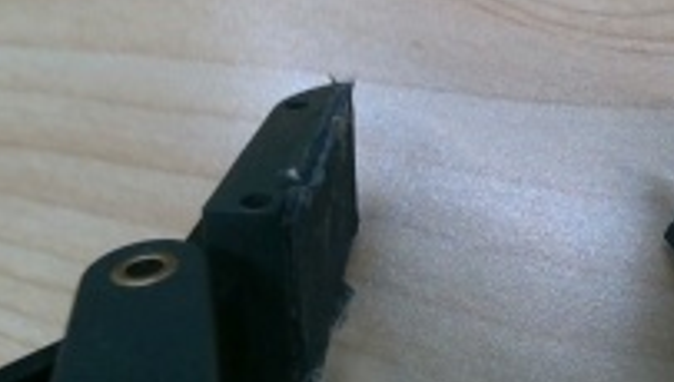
So is the spot at (652, 91) further from the camera than 7 inches, would you say? Reply YES or NO. Answer: NO
What distance is the spot at (592, 350) from the camera at? Answer in a sentence. Answer: The distance between the camera and the spot at (592, 350) comes out to 3.9 inches.
closer to camera: the spot at (164, 293) or the spot at (31, 111)? Answer in a sentence. Answer: Measured from the camera, the closer of the spot at (164, 293) and the spot at (31, 111) is the spot at (164, 293).
Along the viewing direction, how far away is the spot at (463, 161)? Answer in a sentence. Answer: Seen from the camera, the spot at (463, 161) lies at a depth of 4.5 inches.
Compute the depth of the spot at (177, 88) in camera coordinates. Answer in a sentence. Answer: The spot at (177, 88) lies at roughly 5.0 inches from the camera.
Work out how far the spot at (595, 134) is from the camera's viewpoint. Answer in a sentence. Answer: From the lens, the spot at (595, 134) is about 4.4 inches away.
